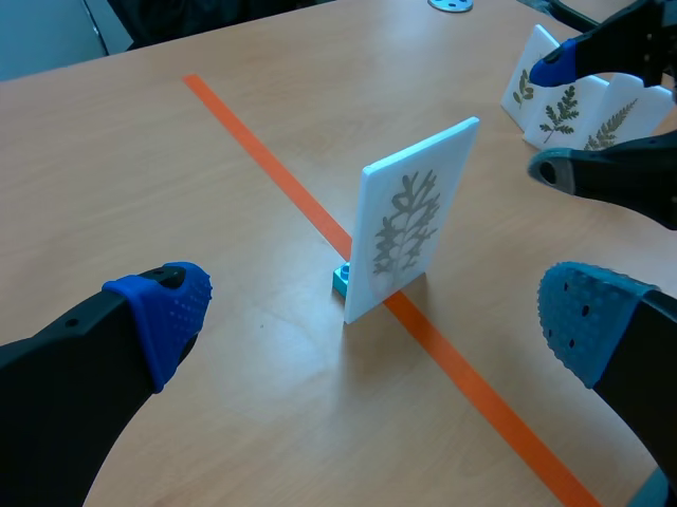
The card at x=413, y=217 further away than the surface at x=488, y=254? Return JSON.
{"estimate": false}
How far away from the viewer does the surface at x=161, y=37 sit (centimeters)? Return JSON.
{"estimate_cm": 76.8}
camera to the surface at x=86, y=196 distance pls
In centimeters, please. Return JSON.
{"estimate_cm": 38.0}
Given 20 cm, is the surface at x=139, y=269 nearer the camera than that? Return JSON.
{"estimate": false}
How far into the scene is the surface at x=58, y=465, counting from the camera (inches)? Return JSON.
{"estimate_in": 2.7}
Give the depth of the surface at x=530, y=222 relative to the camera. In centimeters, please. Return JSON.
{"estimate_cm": 39.3}
